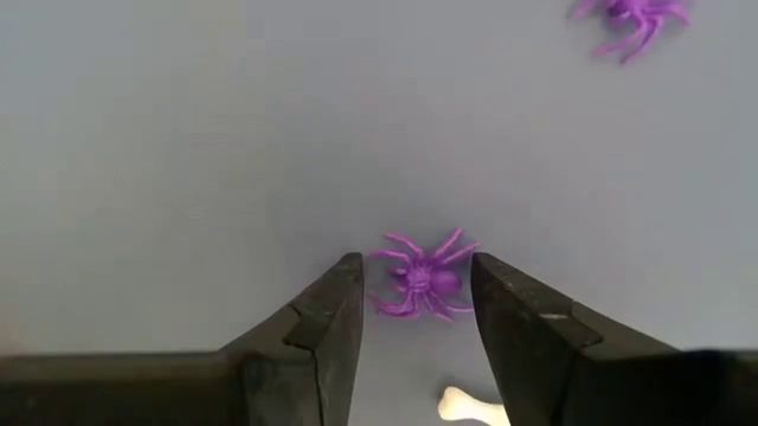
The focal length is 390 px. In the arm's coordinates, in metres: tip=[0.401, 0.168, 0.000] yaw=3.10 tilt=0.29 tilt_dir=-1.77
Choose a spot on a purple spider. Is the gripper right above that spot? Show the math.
Purple spider: pixel (422, 282)
Going straight down, the gripper lands at: (415, 278)
Error right in the image ≈ 0.002 m
Error up in the image ≈ -0.001 m
Image right, in the arm's axes = (cos(yaw), sin(yaw)) = (cos(3.10), sin(3.10)) = (-0.999, 0.042)
Image up, in the arm's axes = (-sin(yaw), cos(yaw)) = (-0.042, -0.999)
Move = error right × image right + error up × image up = 0.002 × (-0.999, 0.042) + (-0.001) × (-0.042, -0.999) = (-0.002, 0.001) m
Goal = tip + move = (0.401, 0.168) + (-0.002, 0.001) = (0.399, 0.169) m
Distance to move = √((-0.002)² + 0.001²) = 0.002 m
Lined up (within 0.02 m)? 0.002 < 0.02, so yes
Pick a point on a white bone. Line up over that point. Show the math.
White bone: pixel (475, 406)
Going straight down, the gripper lands at: (415, 278)
Error right in the image ≈ 0.018 m
Error up in the image ≈ -0.039 m
Image right, in the arm's axes = (cos(yaw), sin(yaw)) = (cos(3.10), sin(3.10)) = (-0.999, 0.042)
Image up, in the arm's axes = (-sin(yaw), cos(yaw)) = (-0.042, -0.999)
Move = error right × image right + error up × image up = 0.018 × (-0.999, 0.042) + (-0.039) × (-0.042, -0.999) = (-0.016, 0.040) m
Goal = tip + move = (0.401, 0.168) + (-0.016, 0.040) = (0.385, 0.208) m
Distance to move = √((-0.016)² + 0.040²) = 0.043 m
Lined up already (within 0.02 m)? 0.043 ≥ 0.02, so no
